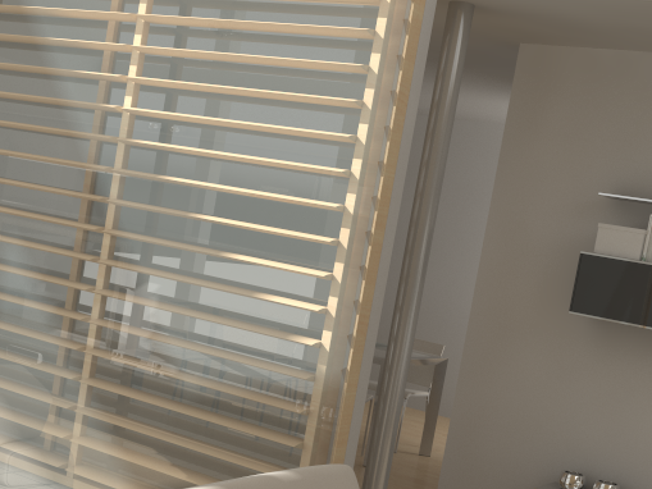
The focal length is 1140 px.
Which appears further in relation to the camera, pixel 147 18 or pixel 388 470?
pixel 388 470

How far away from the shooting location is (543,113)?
19.9 ft

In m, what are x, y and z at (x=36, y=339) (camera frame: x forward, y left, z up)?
(3.42, 0.88, -0.29)

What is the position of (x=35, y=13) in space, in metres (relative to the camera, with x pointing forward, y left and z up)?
(3.23, 0.82, 0.65)

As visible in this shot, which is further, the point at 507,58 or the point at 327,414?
the point at 507,58

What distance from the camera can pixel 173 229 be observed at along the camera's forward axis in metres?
3.89

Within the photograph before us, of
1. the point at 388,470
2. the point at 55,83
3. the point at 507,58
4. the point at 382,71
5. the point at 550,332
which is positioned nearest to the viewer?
the point at 55,83

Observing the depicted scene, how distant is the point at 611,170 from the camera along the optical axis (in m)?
5.85

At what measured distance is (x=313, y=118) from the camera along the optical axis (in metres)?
4.51

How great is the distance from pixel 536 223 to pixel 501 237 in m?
0.21

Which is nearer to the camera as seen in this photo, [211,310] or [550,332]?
[211,310]

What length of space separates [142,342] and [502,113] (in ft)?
20.1

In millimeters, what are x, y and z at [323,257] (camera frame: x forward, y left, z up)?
(4738, 11, -58)

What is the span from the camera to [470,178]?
410 inches

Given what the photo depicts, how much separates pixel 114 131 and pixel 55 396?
85cm

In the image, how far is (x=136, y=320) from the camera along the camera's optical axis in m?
3.80

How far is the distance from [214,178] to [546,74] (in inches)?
104

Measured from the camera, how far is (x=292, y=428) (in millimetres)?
4747

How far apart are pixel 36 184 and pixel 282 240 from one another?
1329 mm

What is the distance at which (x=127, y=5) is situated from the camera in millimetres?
3542

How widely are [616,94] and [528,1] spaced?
39.0 inches

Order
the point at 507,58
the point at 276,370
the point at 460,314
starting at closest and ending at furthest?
1. the point at 276,370
2. the point at 507,58
3. the point at 460,314

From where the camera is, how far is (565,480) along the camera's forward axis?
5.66m
